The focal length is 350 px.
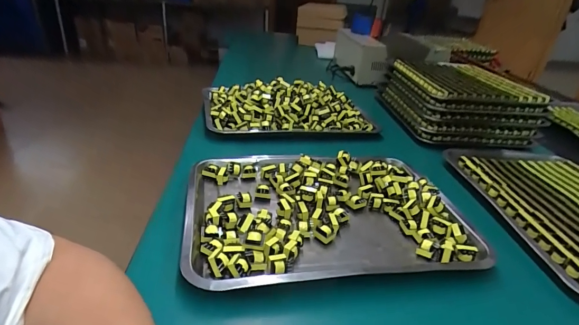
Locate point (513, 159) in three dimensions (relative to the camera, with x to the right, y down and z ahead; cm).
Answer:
(44.6, -0.6, 69.8)

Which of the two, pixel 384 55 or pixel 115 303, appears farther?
pixel 384 55

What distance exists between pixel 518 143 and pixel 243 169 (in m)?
0.637

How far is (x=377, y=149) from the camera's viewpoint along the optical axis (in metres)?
0.768

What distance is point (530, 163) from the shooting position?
0.685 meters

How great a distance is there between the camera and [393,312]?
0.382m

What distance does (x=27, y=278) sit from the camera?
272mm

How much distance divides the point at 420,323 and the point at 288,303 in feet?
0.511

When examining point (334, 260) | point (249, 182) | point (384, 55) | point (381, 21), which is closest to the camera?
point (334, 260)

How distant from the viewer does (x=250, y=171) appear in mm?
566

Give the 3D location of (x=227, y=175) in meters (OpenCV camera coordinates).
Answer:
(-0.098, 0.020, 0.554)

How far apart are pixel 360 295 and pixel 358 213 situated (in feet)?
0.549

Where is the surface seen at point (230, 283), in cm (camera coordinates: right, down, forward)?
(-5.9, 12.2, 35.2)

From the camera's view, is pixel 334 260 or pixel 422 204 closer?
pixel 334 260

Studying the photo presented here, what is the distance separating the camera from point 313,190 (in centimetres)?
49.9

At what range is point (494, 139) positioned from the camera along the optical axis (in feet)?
2.571

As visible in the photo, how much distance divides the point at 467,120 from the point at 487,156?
0.346 feet

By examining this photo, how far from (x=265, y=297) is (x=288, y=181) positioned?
227mm

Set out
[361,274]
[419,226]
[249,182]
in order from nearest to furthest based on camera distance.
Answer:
[361,274]
[419,226]
[249,182]

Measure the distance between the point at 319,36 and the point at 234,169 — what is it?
1309 mm

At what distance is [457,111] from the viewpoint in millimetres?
747

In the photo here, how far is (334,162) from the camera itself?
61.4 cm

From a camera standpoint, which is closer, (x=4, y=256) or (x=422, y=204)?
(x=4, y=256)
